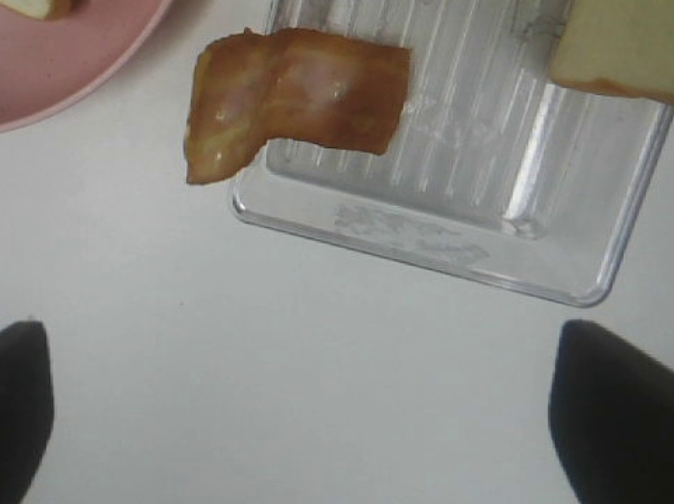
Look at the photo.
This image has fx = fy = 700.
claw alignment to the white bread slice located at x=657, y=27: 10.4 cm to the right, 4.4 cm up.
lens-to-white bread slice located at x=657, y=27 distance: 20.2 cm.
